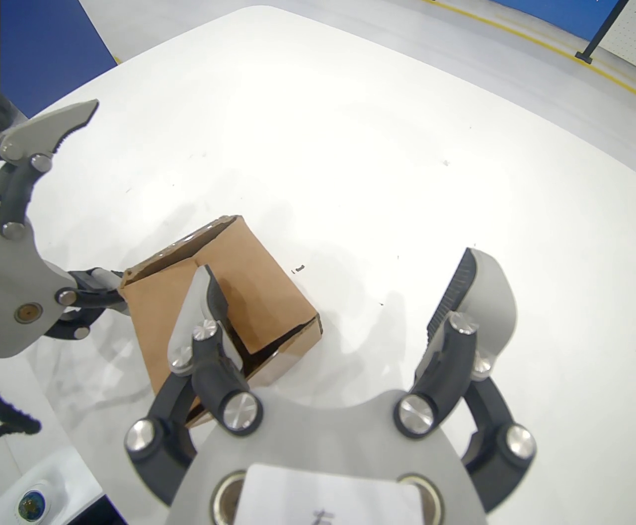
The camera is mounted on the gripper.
What's the distance from my viewpoint to the spot at pixel [421, 264]? Roughly is fine. 0.22 metres
What's the distance from my viewpoint to the spot at pixel [414, 177]? Roughly is fine. 0.26 metres
What's the range from the camera to the spot at pixel [371, 238]? Roughly is fine. 0.23 metres
Camera distance of the spot at pixel [229, 189]? Roughly is fine. 0.25 metres
